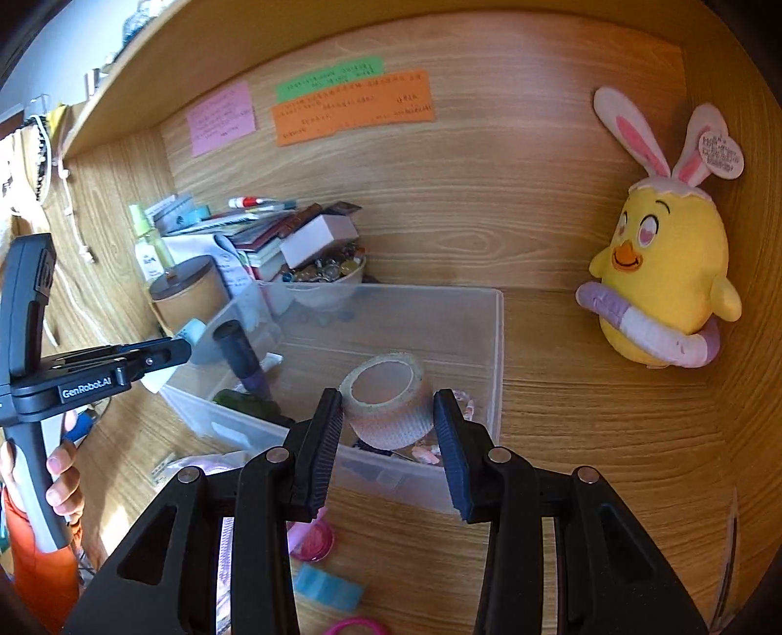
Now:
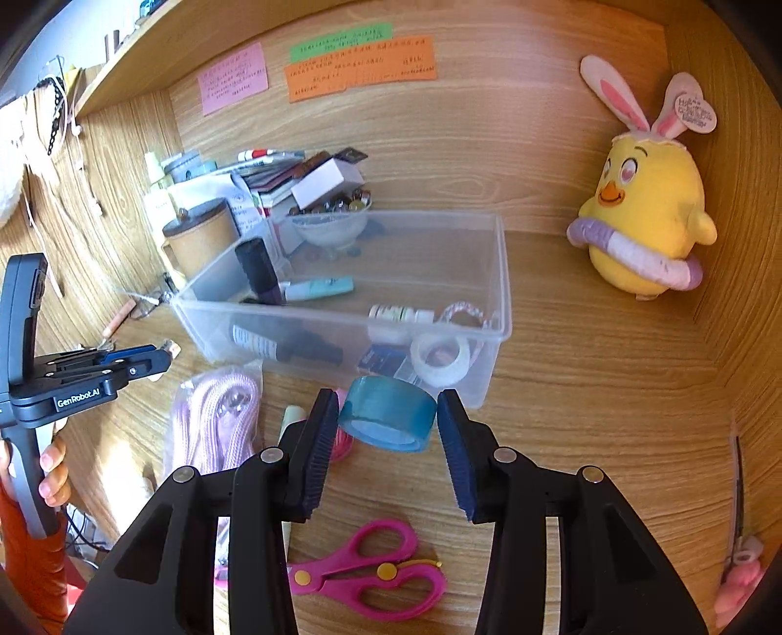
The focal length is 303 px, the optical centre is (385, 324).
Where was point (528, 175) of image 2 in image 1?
[535, 227]
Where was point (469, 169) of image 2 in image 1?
[471, 222]
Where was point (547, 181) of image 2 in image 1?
[556, 234]
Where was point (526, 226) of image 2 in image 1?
[532, 282]
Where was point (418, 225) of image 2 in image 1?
[411, 300]
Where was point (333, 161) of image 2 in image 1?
[321, 218]
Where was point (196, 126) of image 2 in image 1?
[188, 166]
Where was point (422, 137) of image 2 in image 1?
[419, 186]
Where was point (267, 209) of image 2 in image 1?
[255, 268]
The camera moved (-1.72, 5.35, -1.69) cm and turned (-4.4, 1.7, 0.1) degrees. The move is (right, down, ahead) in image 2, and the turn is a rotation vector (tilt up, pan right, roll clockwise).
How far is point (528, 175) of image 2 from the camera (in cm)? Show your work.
Match in image 1: (535, 227)
Lens distortion: too large to triangulate
Estimated depth ~ 32.2 cm
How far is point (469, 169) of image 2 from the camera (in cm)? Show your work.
Match in image 1: (471, 222)
Lens distortion: too large to triangulate
Estimated depth ~ 34.3 cm
